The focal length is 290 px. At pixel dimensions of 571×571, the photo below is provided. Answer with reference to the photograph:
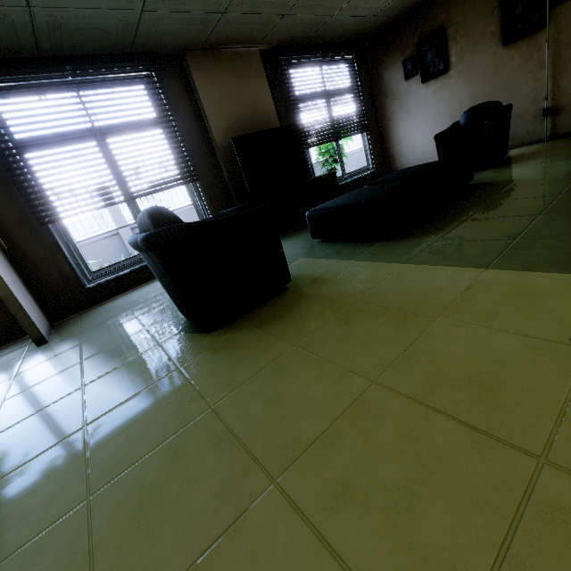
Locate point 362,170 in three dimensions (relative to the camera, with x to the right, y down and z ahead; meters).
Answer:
(1.79, -2.65, 6.61)

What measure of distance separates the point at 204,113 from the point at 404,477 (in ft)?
16.3

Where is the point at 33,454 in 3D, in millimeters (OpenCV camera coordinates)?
(-1185, 795, 1343)

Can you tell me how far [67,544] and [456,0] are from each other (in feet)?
25.4

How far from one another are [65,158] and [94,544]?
13.3ft

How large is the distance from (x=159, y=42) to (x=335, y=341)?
4.48m

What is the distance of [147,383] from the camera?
162cm

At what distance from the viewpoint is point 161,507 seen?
0.90 meters

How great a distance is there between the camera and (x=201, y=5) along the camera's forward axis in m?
3.24

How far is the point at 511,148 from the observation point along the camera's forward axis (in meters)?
5.14

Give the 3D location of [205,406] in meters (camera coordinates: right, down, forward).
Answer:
(-0.36, 0.54, 1.28)

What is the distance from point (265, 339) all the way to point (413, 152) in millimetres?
6581

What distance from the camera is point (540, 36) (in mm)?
4316

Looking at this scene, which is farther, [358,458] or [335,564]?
[358,458]

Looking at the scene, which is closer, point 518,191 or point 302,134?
point 518,191

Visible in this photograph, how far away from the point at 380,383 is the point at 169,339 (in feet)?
5.14

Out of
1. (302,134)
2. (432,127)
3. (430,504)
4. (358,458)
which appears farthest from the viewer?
(432,127)

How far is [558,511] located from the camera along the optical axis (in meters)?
0.61

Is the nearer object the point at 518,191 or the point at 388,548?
the point at 388,548

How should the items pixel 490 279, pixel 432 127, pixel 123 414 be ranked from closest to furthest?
pixel 123 414 < pixel 490 279 < pixel 432 127

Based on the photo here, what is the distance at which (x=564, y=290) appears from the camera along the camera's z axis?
1255 millimetres

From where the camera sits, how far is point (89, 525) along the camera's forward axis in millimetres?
922

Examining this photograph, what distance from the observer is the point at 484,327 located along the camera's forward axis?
3.92ft
